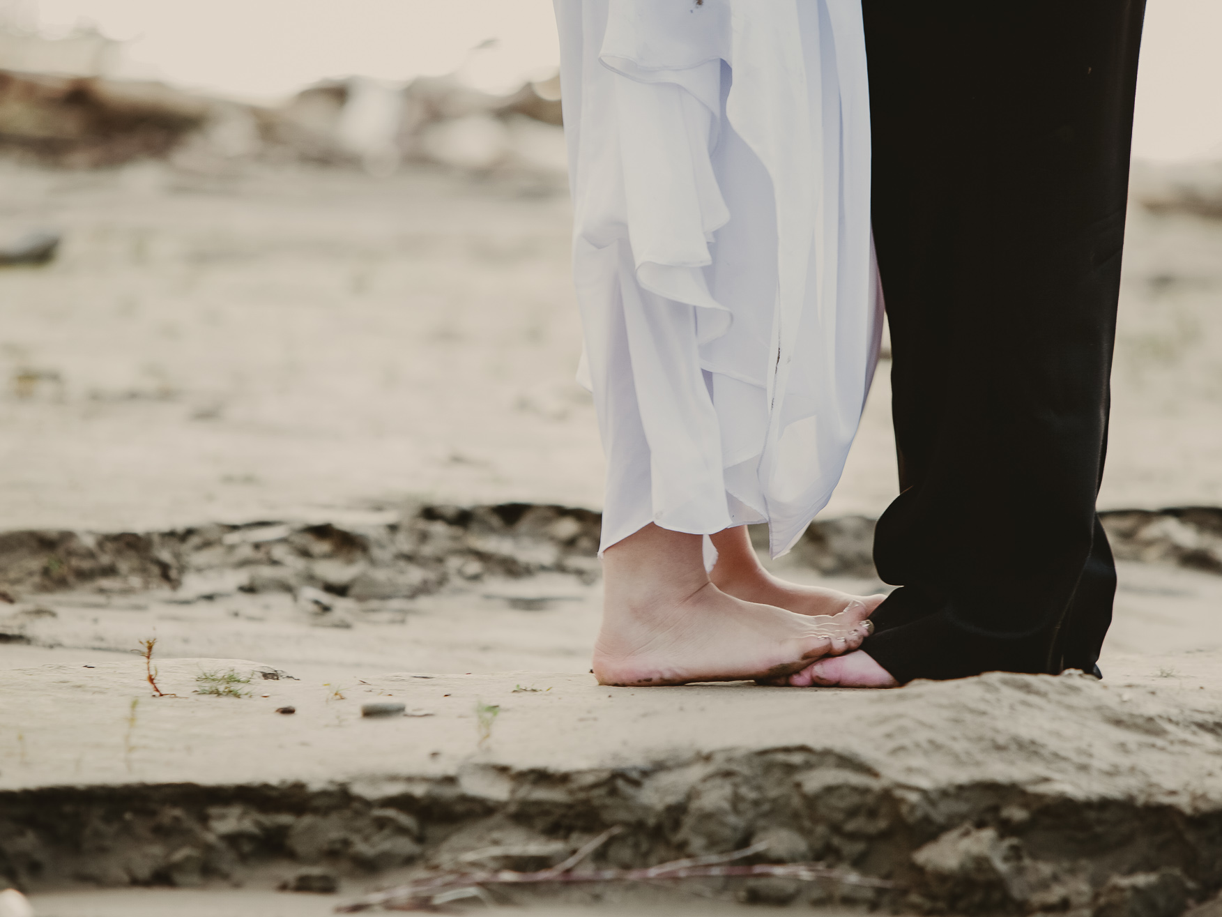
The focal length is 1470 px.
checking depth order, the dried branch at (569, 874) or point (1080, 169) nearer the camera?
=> The dried branch at (569, 874) is nearer the lens.
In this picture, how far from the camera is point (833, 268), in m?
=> Point (833, 268) sits about 1.603 m away.
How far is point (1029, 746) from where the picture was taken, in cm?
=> It's roughly 123.7 cm from the lens.
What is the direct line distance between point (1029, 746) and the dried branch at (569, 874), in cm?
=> Roughly 39.8 cm.
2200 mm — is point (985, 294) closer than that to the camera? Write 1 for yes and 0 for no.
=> 1
